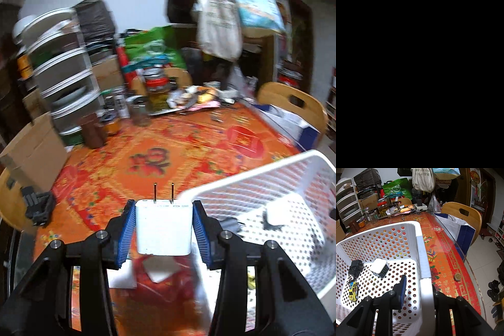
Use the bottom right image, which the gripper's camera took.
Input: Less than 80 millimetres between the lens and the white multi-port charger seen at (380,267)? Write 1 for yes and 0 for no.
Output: 0
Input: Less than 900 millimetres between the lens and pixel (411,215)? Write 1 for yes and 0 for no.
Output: 1
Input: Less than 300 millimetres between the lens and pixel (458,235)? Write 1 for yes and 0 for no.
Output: 0
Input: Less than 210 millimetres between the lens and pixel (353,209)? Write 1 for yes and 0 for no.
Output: 0
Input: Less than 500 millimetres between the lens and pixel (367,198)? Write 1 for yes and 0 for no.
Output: 0
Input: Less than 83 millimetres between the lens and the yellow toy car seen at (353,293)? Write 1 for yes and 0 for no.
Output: 0
